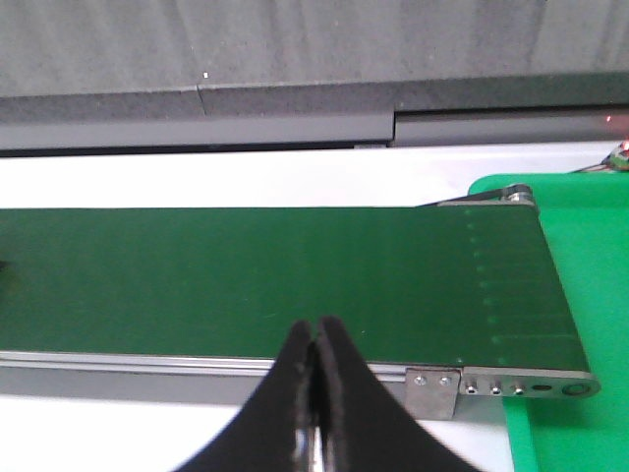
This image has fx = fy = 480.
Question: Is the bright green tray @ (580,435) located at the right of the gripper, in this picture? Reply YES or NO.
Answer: YES

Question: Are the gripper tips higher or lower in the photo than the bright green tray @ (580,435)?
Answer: In the photo, the gripper tips appear higher than the bright green tray @ (580,435).

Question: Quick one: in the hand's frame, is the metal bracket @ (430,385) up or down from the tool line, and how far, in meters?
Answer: For the arm to point straight at the metal bracket @ (430,385), its up/down shift in gripper coordinates is 0.139 meters down.

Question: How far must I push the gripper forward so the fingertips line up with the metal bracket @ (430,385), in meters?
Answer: Only counting the approach direction, the metal bracket @ (430,385) is forward of the fingertip plane by 0.162 meters.

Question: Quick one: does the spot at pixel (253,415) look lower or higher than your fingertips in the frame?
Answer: In the frame, the spot at pixel (253,415) appears lower than the fingertips.

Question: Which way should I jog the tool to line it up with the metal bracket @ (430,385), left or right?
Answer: With the gripper as reference, the metal bracket @ (430,385) sits to the right.

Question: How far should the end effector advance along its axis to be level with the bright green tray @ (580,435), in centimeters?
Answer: The approach-axis offset between the TCP and the bright green tray @ (580,435) is 16.6 centimeters.

